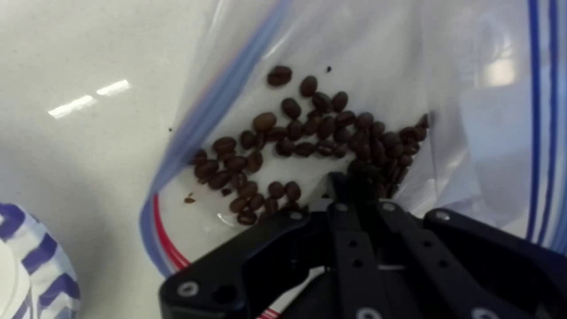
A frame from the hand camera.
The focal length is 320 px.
[request] How far is the spot at pixel x=383, y=193 away from the spot at pixel x=110, y=205? Use mm.
[reply] 135 mm.
[request] Guess how far the spot at pixel x=349, y=26 is from the lens. Use mm.
[reply] 141 mm.
[request] Is the spot at pixel x=383, y=193 more remote from the camera than the spot at pixel x=164, y=164? Return a boolean.
[reply] True
[request] What depth does the camera see the spot at pixel x=184, y=127 at? Use mm.
[reply] 138 mm.
[request] Estimate how far from the lens the spot at pixel x=334, y=53 is. Use mm.
[reply] 144 mm.
[request] depth of the spot at pixel x=308, y=119
Use mm.
[reply] 152 mm.
